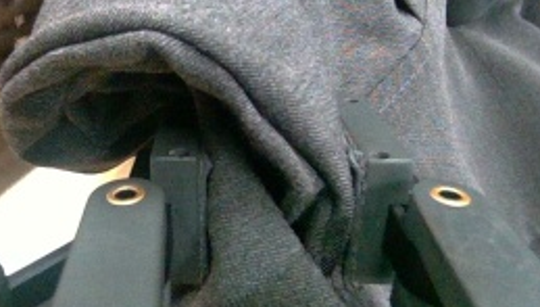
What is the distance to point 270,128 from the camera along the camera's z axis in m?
0.077

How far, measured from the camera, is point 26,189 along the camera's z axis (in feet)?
0.531

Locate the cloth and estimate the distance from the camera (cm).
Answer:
(261, 186), 8.1 cm

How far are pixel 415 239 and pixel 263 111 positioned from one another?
31 millimetres

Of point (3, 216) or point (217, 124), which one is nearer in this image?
point (217, 124)

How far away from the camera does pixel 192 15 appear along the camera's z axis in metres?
0.071

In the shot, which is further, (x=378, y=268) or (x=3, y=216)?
(x=3, y=216)

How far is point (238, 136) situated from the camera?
3.38 inches

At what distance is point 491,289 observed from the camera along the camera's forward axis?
56 millimetres

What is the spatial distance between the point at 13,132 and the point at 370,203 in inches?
2.77

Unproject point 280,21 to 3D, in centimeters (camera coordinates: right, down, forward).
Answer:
(0.2, -2.4, 8.1)

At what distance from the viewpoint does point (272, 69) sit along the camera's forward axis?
76mm

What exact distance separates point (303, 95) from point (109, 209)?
0.122 ft

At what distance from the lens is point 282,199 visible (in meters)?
0.081

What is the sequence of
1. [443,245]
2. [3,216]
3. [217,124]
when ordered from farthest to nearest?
[3,216] → [217,124] → [443,245]

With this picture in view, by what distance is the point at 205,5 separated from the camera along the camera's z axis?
0.241 feet

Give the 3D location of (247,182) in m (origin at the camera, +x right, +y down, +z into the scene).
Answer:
(-0.004, 0.005, 0.081)
